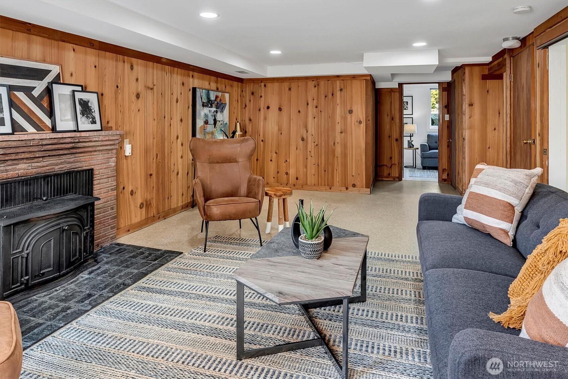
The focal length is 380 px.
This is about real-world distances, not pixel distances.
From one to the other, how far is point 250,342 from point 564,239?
57.8 inches

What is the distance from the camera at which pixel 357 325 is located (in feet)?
7.11

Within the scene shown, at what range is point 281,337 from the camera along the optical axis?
205 cm

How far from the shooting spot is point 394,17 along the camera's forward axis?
3641 millimetres

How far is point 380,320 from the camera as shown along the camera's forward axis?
7.25 feet

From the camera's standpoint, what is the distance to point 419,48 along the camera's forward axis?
16.9 ft

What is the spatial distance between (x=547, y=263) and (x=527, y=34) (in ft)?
13.4

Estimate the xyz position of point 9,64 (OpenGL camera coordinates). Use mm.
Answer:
(-2062, 937, -2859)

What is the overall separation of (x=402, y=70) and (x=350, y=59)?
82cm

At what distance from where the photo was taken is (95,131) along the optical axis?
3455 mm

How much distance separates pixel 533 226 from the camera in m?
2.03

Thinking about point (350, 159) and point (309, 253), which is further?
point (350, 159)

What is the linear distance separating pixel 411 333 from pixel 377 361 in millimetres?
347

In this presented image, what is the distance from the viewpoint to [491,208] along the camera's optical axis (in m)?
2.28

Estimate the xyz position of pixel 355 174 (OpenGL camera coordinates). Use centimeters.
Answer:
(129, 27, -692)

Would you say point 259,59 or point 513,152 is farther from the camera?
point 259,59

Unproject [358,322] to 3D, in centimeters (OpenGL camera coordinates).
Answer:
(43, -77, -220)

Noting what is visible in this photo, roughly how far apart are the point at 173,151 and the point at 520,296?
4.49m

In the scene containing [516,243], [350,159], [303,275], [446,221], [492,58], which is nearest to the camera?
[303,275]

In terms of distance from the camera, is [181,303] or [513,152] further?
[513,152]

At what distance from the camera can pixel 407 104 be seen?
1129cm

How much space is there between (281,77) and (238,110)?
3.31 ft

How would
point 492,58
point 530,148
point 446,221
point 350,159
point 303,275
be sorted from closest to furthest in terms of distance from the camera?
1. point 303,275
2. point 446,221
3. point 530,148
4. point 492,58
5. point 350,159
